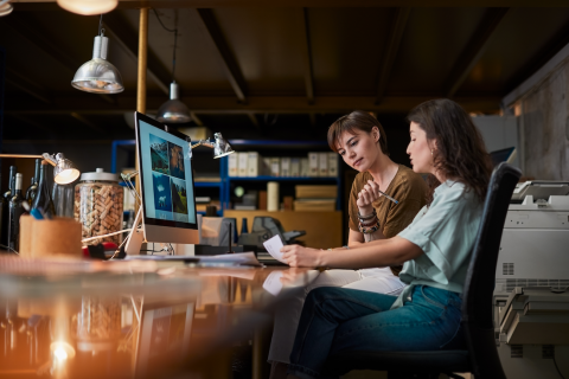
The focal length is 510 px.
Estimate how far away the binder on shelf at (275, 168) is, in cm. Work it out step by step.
Endpoints: (276, 157), (275, 176)
Actual size ~ 25.6 cm
Size in pixels = sqrt((276 - 275)**2 + (176 - 157)**2) = 19 px
Depth = focal length * actual size / size in pixels = 510 * 25.6 / 19 = 687.2 cm
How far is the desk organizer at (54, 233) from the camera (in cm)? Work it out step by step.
Endpoints: (19, 236), (81, 236)
Actual size ~ 15.7 cm
Size in pixels = 81 - 19 = 62 px
Depth = focal length * actual size / size in pixels = 510 * 15.7 / 62 = 129.1 cm
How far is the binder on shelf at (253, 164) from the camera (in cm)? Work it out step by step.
Endpoints: (253, 151), (253, 176)
Actual size ~ 32.3 cm
Size in pixels = 176 - 151 = 25 px
Depth = focal length * actual size / size in pixels = 510 * 32.3 / 25 = 658.9 cm
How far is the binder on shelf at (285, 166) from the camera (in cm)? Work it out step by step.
Endpoints: (285, 157), (285, 176)
Actual size ~ 25.8 cm
Size in pixels = 176 - 157 = 19 px
Depth = focal length * actual size / size in pixels = 510 * 25.8 / 19 = 692.5 cm
